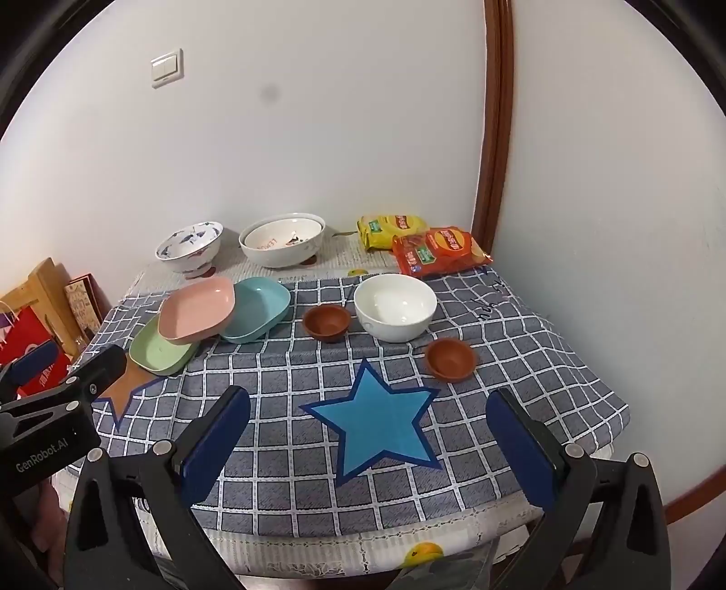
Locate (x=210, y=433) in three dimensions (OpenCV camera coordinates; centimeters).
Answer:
(-5.1, 4.0, 7.4)

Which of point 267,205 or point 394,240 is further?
point 267,205

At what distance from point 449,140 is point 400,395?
24.81 inches

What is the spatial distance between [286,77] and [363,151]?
0.271 meters

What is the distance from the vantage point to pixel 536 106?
42.4 centimetres

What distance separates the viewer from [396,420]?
31.7 cm

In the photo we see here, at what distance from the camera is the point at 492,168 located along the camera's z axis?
0.628 metres

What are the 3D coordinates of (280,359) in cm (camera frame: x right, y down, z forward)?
(-12.1, 6.9, 36.9)

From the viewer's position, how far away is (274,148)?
1.821ft

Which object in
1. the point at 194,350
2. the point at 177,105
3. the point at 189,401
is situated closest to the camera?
the point at 189,401

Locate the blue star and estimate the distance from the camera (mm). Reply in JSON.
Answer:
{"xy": [377, 420], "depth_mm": 318}

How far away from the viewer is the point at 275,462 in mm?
270

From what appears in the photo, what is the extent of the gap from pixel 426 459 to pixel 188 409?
31.9cm

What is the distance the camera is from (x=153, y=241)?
0.607 m

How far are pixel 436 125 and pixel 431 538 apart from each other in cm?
79.3

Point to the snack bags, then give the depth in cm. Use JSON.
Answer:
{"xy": [436, 250], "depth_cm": 53.2}

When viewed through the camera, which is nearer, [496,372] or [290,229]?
[496,372]

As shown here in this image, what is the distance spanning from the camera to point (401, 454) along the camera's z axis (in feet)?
0.925

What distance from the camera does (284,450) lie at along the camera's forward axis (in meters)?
0.282
